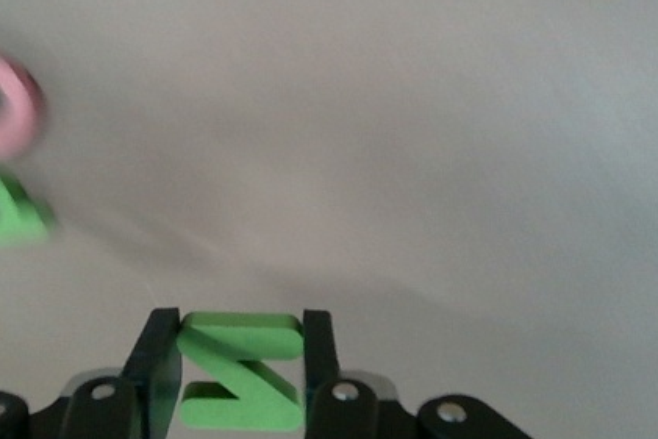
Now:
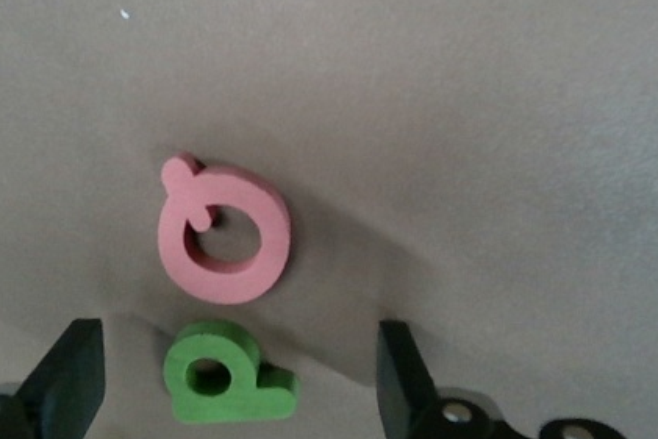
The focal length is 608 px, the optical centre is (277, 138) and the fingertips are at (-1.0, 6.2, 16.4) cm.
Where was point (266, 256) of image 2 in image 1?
[17, 123]
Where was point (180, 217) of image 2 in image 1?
out of view
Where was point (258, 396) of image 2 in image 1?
[21, 226]
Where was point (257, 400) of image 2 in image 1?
[17, 227]
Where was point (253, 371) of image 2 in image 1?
[16, 207]
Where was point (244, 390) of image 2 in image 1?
[10, 221]
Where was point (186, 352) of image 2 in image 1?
out of view
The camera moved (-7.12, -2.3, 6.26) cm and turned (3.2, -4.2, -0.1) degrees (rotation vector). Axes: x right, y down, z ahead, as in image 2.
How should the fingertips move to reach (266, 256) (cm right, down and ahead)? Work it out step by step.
Same point in image 1: (17, 123)
Lens distortion: small
Corrected for the turn = (17, 123) rotated by (-3.2, 4.2, 0.1) degrees = (68, 157)
Shift in x = 68 - 266 = -198 px
Pixels from centre = 68 - 277 = -209 px
Depth = (focal length * move right - pixels from centre * move ahead) / shift = (608 * (-7.12) - (-209) * 6.26) / (-198) = (-4328.96 - (-1308.34)) / (-198) = -3020.62 / (-198) = 15.3 cm
Right of the camera = (x - centre x) * depth / focal length = (266 - 277) * 15.3 / 608 = -0.3 cm
Down from the camera = (y - centre y) * depth / focal length = (256 - 138) * 15.3 / 608 = 3.0 cm
From the fingertips = (right, down, depth) - fingertips = (-0.3, 3.0, 15.3) - (-1.0, 6.2, 16.4) = (0.7, -3.2, -1.1) cm
Would closing now pinch that exact spot? no
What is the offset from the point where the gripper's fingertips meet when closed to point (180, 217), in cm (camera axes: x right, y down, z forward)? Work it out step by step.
Same point in image 1: out of view, so can't triangulate
Depth by eye: about 14.6 cm
Right of the camera = (x - centre x) * depth / focal length = (180 - 277) * 14.6 / 608 = -2.3 cm
Down from the camera = (y - centre y) * depth / focal length = (217 - 138) * 14.6 / 608 = 1.9 cm
From the fingertips = (right, down, depth) - fingertips = (-2.3, 1.9, 14.6) - (-1.0, 6.2, 16.4) = (-1.3, -4.3, -1.8) cm
Would closing now pinch that exact spot? no
